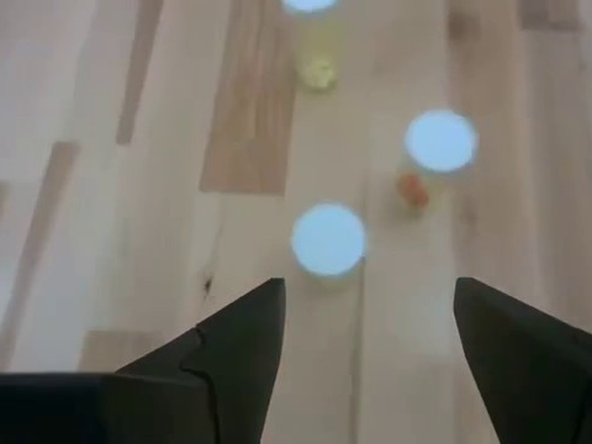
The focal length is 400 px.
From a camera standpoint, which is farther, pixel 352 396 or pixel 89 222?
pixel 89 222

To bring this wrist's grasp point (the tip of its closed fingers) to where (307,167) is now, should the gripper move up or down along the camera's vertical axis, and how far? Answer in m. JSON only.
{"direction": "up", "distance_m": 0.049}

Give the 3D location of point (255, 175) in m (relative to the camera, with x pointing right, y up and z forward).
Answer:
(-0.021, 0.025, 0.223)

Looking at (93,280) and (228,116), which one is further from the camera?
(228,116)

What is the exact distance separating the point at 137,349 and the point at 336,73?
0.185 m

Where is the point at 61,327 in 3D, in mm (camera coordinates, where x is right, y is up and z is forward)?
(-116, -52, 209)

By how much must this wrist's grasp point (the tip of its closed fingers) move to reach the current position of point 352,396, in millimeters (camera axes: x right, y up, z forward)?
(5, -62, 76)

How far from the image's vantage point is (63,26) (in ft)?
0.894

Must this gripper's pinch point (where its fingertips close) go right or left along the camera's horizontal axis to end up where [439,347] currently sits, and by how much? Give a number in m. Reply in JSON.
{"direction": "right", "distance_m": 0.047}

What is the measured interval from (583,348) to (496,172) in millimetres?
166

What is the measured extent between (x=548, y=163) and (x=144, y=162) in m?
0.223

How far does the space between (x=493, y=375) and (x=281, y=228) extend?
0.470 feet

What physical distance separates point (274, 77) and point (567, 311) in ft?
0.668

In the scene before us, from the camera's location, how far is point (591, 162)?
202 mm

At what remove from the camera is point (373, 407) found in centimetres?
18.1

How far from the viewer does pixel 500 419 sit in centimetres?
7.9

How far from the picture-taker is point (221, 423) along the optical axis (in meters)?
0.065

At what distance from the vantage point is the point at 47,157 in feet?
0.792

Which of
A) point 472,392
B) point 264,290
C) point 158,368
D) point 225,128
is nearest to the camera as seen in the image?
point 158,368

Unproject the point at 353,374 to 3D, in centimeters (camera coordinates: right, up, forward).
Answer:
(2.7, -7.2, 18.6)

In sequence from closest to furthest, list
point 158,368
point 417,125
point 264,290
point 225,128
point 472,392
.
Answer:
point 158,368
point 264,290
point 417,125
point 472,392
point 225,128

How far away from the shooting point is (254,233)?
0.213m

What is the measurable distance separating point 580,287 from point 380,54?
0.170 m

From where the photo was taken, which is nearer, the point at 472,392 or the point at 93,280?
the point at 472,392

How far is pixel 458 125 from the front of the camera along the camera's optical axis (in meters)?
0.155

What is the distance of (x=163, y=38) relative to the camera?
26.1 cm

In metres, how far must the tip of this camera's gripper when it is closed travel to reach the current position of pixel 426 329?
0.097
